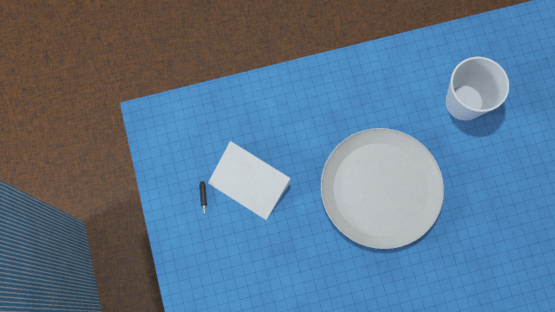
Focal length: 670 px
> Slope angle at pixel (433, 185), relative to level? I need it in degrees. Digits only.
30
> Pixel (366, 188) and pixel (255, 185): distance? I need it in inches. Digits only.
7.2
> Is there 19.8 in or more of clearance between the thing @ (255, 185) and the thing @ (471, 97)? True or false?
false
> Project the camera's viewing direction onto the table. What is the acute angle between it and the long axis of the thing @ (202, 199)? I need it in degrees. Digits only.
4
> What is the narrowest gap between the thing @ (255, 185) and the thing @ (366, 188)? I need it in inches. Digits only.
2.0
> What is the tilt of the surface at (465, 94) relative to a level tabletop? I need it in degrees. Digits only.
0
